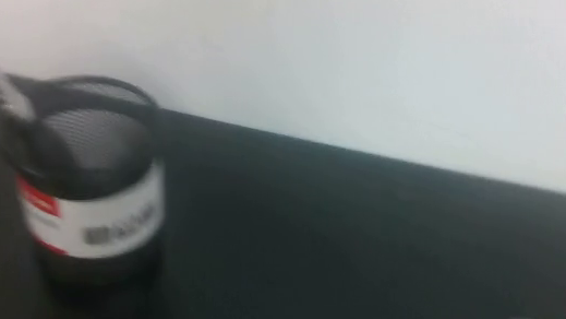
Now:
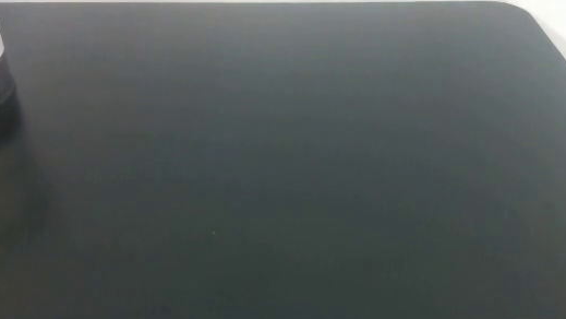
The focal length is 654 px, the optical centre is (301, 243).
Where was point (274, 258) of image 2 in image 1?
out of view
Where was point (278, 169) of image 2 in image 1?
out of view
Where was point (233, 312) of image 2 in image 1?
out of view
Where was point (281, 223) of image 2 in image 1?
out of view
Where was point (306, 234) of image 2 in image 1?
out of view
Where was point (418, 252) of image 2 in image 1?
out of view
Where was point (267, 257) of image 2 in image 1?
out of view
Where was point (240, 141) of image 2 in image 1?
out of view
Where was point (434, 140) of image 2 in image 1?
out of view
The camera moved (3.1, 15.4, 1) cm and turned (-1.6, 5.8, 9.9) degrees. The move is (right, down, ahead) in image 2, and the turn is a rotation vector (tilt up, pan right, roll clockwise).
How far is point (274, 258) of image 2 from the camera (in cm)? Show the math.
Match in image 1: out of view, so can't triangulate
Estimated depth: about 33.6 cm
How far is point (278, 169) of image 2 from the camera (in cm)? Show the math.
Match in image 1: out of view, so can't triangulate
Estimated depth: about 40.2 cm
